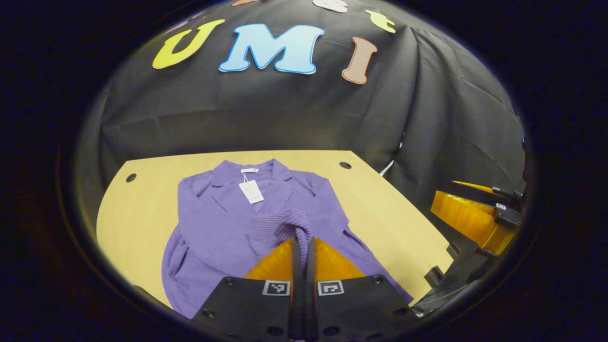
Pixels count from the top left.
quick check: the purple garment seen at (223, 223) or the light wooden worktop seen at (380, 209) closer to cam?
Closer: the purple garment
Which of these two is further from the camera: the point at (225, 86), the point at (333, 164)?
Farther: the point at (333, 164)
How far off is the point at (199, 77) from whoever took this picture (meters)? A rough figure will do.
Depth: 0.39 m.
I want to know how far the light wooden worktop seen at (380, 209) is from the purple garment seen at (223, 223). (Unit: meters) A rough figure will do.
roughly 0.49 m
